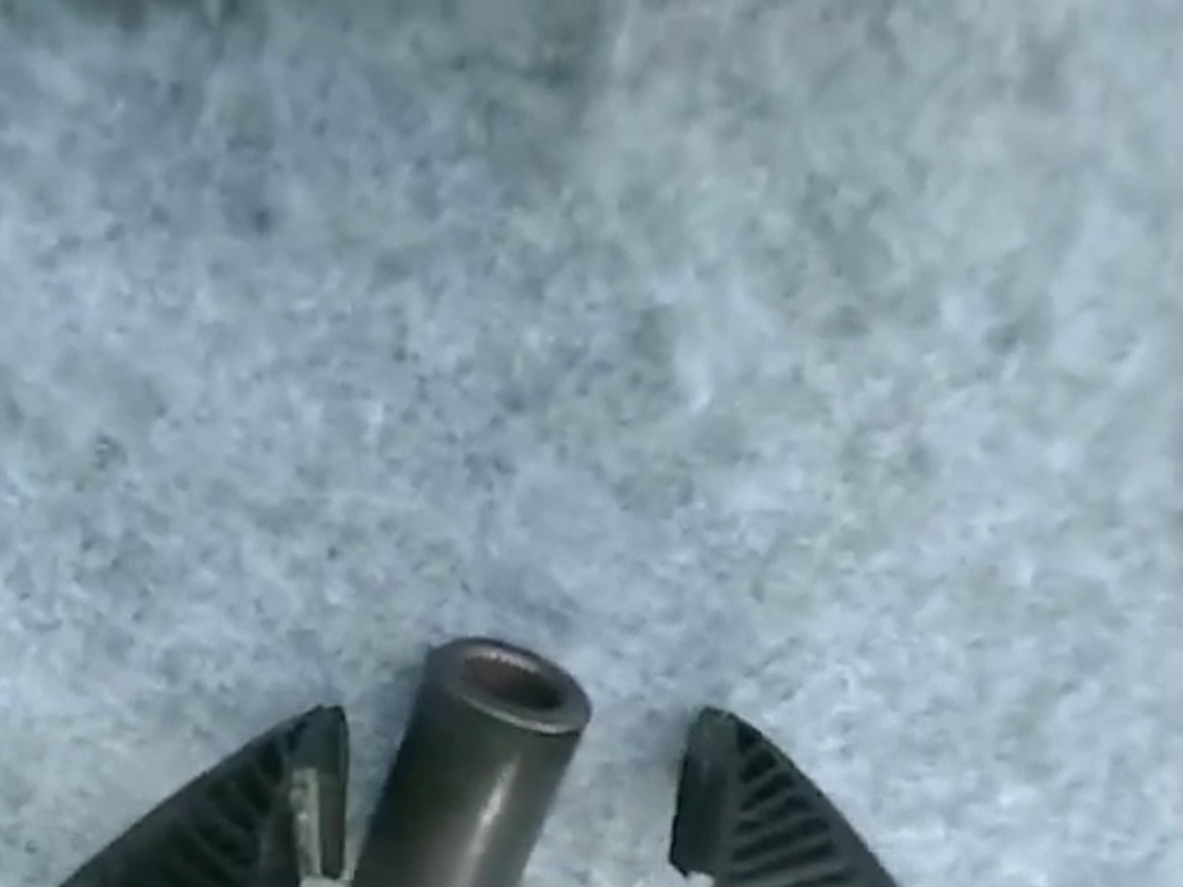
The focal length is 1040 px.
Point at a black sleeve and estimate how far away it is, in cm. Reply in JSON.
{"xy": [466, 811], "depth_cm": 11.2}
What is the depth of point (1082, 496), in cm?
11.4
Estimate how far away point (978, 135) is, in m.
0.100
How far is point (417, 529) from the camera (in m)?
0.112
